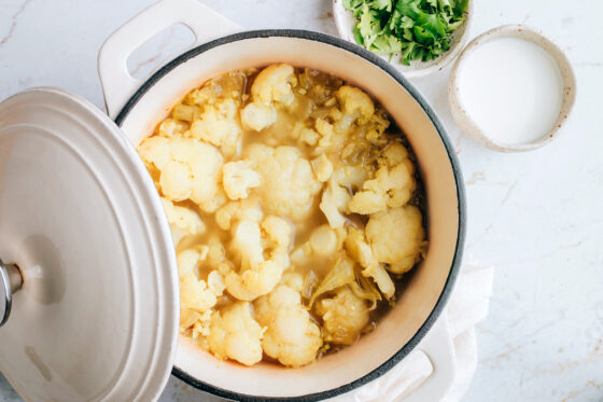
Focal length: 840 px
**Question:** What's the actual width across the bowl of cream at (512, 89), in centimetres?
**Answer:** 9.0 cm

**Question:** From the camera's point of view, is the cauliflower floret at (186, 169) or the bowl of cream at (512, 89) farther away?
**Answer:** the bowl of cream

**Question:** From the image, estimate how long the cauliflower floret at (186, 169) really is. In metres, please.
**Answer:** 0.063 m

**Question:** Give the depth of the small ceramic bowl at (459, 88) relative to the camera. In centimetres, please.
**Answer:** 57.9 cm

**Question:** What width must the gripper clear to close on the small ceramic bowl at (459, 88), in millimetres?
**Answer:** 88 mm

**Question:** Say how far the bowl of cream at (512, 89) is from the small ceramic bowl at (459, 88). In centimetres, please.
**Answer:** 5.0 cm

